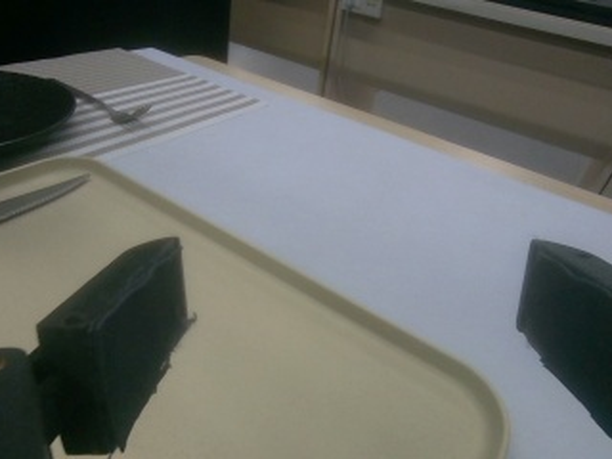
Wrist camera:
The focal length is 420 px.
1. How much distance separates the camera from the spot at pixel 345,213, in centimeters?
Approximately 36.1 centimeters.
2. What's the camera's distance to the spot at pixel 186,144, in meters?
It's 0.427 meters away.
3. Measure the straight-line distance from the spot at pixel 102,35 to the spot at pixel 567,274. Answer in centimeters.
Close to 101.7 centimeters.
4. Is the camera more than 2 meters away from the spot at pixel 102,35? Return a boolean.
False
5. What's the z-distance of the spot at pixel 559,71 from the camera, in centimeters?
It's about 137.1 centimeters away.
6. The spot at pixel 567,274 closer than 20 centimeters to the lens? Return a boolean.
True
